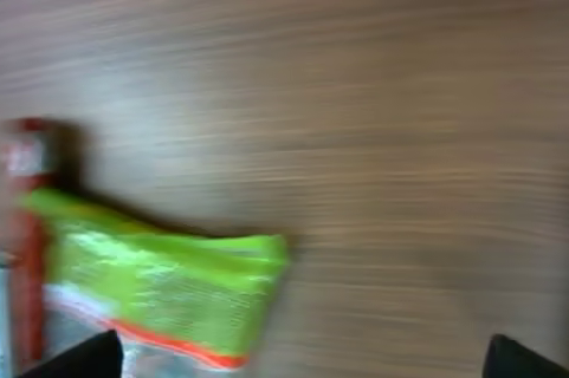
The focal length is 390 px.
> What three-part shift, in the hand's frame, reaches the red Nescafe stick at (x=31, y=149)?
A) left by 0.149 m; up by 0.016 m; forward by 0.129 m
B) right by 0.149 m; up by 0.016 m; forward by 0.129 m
A
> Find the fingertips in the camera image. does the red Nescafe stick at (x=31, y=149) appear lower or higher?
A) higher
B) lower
A
